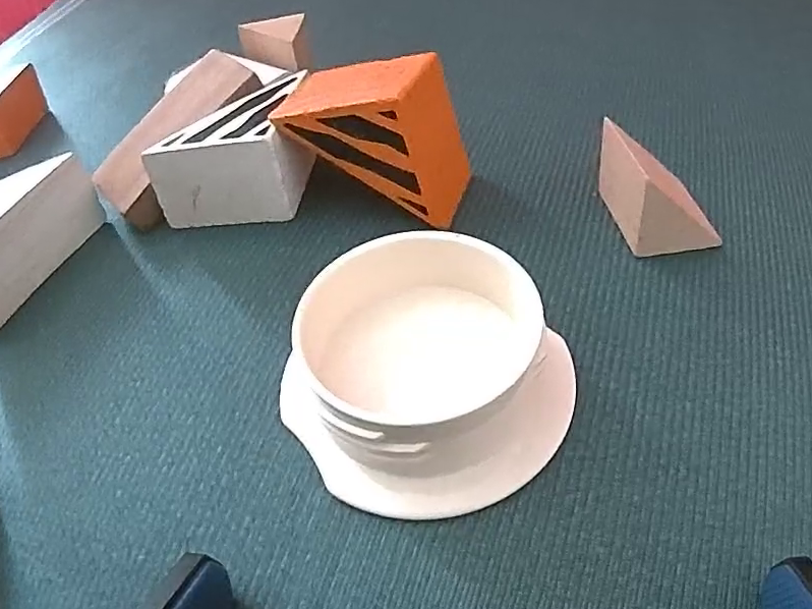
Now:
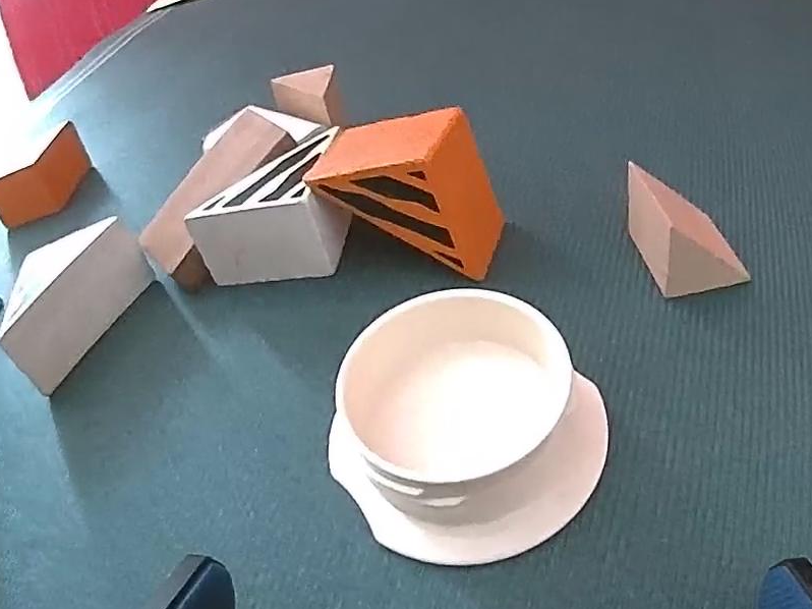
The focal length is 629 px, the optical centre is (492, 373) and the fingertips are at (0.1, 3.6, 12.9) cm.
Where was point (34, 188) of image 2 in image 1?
out of view
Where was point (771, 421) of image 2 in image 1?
[744, 380]
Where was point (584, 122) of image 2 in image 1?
[556, 86]
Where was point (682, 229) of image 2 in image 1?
[657, 185]
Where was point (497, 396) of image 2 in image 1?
[461, 341]
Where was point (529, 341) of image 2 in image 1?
[497, 288]
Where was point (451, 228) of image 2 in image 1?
[419, 174]
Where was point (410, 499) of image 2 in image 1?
[367, 445]
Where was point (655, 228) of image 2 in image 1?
[628, 185]
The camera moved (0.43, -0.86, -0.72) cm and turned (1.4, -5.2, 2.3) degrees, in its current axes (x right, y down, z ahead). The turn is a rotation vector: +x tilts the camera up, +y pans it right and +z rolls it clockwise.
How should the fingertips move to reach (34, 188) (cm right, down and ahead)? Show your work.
Same point in image 1: out of view, so can't triangulate
Depth: about 22.8 cm
Right of the camera: about -21.6 cm
Down from the camera: about -8.7 cm
Offset = (right, down, depth) - fingertips = (-21.6, -8.7, 22.8) - (0.1, 3.6, 12.9) = (-21.7, -12.3, 9.9) cm
Would the fingertips close on that exact spot? no
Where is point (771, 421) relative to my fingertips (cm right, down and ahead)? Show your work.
Same point in image 1: (744, 380)
Lens distortion: too large to triangulate
Depth: about 14.0 cm
Right of the camera: about 6.7 cm
Down from the camera: about 1.2 cm
Offset = (right, down, depth) - fingertips = (6.7, 1.2, 14.0) - (0.1, 3.6, 12.9) = (6.6, -2.4, 1.1) cm
Would the fingertips close on that exact spot? no
